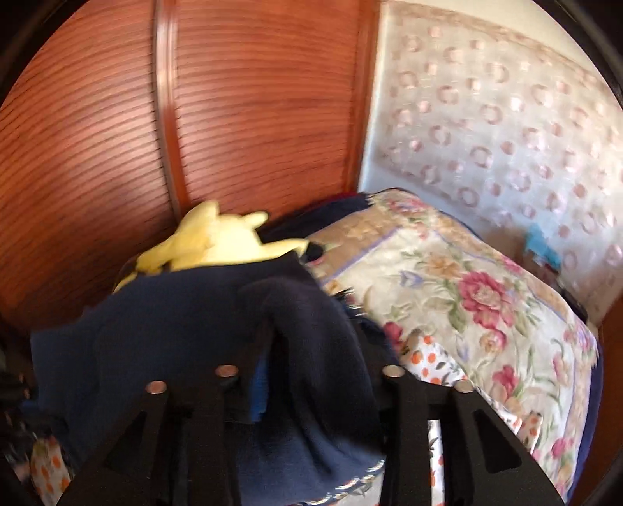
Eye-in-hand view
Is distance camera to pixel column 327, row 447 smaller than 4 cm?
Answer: No.
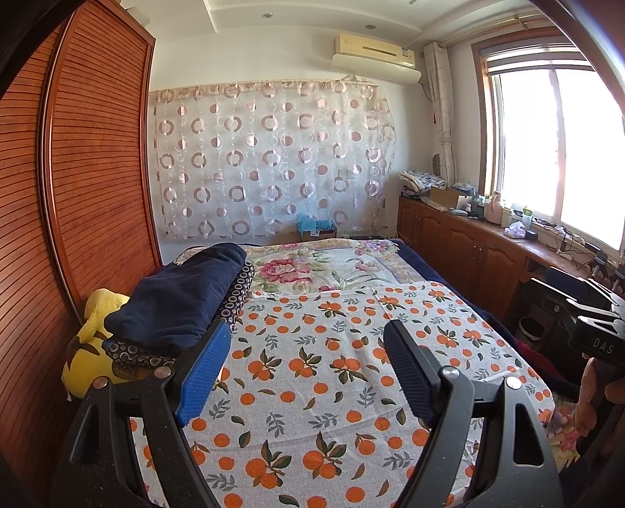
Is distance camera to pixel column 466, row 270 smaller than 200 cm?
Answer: Yes.
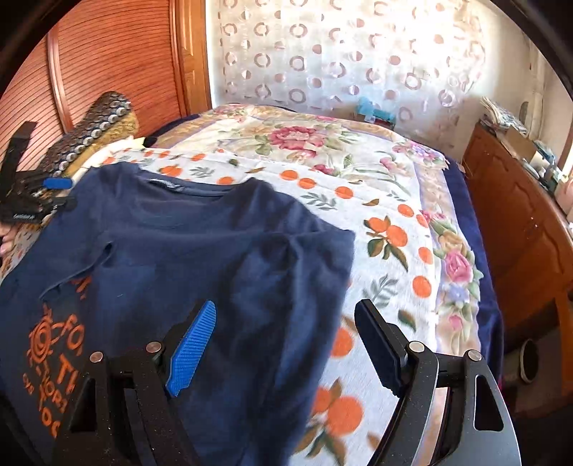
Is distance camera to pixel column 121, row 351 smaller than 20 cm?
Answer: Yes.
